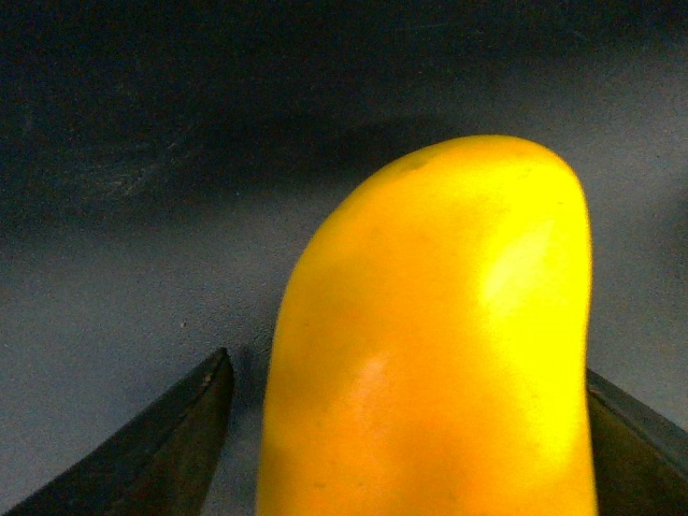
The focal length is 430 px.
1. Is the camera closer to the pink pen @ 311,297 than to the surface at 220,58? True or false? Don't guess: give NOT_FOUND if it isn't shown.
NOT_FOUND
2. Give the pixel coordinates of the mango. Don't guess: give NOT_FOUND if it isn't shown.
430,344
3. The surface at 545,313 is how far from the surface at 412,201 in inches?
1.1 inches
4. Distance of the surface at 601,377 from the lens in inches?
3.3 inches
